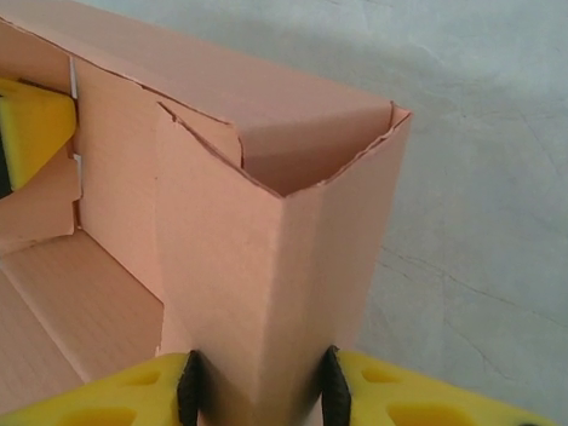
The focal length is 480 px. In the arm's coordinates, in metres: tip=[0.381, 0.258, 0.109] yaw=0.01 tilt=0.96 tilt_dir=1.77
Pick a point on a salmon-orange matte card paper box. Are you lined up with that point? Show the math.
Salmon-orange matte card paper box: pixel (219, 235)
Where the gripper would land, going straight down: (261, 377)
Offset right in the image ≈ 0.000 m
Offset up in the image ≈ 0.019 m
Image right, in the arm's axes = (cos(yaw), sin(yaw)) = (cos(0.01), sin(0.01)) = (1.000, 0.010)
Image up, in the arm's axes = (-sin(yaw), cos(yaw)) = (-0.010, 1.000)
Move = offset right × image right + offset up × image up = 0.000 × (1.000, 0.010) + 0.019 × (-0.010, 1.000) = (0.000, 0.019) m
New position = tip + move = (0.381, 0.258) + (0.000, 0.019) = (0.381, 0.277) m
Distance to move = √(0.000² + 0.019²) = 0.019 m
Lined up (within 0.02 m)? 0.019 < 0.02, so yes
